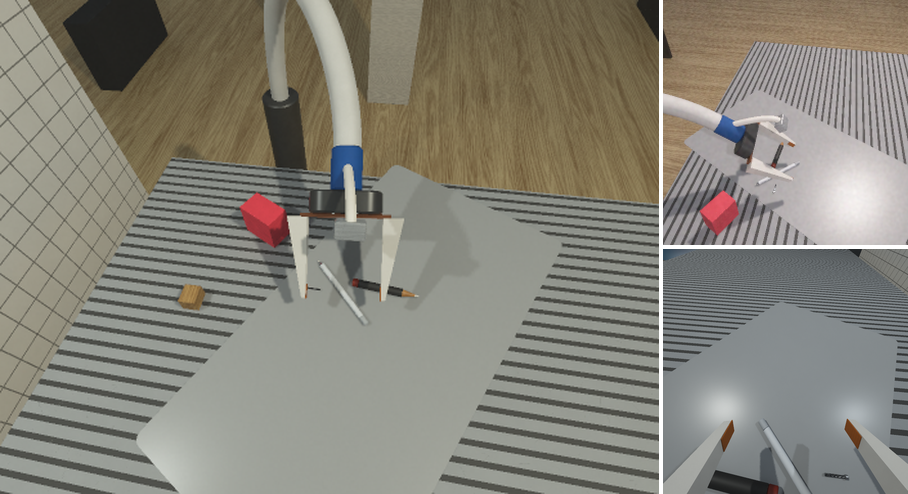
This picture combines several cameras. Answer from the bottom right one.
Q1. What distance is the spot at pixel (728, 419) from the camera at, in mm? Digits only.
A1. 162

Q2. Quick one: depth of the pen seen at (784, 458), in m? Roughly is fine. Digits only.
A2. 0.13

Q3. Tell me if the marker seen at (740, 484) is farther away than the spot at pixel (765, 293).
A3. no

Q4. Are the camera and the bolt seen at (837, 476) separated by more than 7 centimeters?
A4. yes

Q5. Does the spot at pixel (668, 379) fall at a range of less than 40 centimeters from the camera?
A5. yes

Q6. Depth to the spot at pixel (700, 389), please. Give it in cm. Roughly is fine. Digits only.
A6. 19

